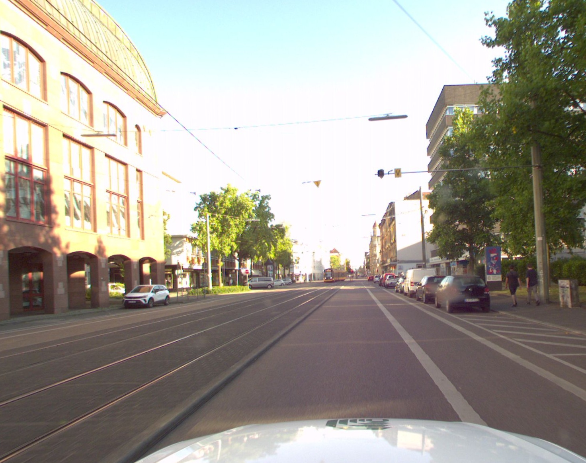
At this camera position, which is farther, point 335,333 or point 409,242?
point 409,242

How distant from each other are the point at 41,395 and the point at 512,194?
20822mm

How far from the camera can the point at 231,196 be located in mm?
59038

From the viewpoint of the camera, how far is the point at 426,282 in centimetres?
1921

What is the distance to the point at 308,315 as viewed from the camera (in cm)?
1505

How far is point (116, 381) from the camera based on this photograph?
21.5 ft

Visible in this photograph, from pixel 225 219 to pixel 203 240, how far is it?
5067mm

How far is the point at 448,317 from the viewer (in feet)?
42.3

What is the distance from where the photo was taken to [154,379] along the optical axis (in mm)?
6429

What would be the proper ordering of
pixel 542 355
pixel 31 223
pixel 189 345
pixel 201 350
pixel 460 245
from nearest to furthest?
pixel 542 355 < pixel 201 350 < pixel 189 345 < pixel 31 223 < pixel 460 245

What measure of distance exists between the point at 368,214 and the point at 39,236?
29915 mm

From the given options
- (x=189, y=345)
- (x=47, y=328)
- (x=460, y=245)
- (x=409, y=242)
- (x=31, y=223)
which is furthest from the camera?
(x=409, y=242)

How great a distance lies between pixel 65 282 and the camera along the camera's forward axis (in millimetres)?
24266

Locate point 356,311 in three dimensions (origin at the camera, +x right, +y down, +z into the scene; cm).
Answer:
(291, 350, 1669)

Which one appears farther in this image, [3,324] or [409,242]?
[409,242]

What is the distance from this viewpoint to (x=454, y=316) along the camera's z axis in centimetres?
1289

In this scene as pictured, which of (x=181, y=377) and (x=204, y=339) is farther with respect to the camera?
(x=204, y=339)

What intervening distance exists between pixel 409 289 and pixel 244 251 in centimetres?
5476

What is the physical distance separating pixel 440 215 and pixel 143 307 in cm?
2240

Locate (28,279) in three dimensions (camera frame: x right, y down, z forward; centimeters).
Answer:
(-1573, 305, 2618)

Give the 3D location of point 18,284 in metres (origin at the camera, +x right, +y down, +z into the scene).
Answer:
(-15.65, 3.22, 25.19)

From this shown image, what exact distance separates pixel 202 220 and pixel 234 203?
7.06 m

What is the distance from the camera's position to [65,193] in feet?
84.0
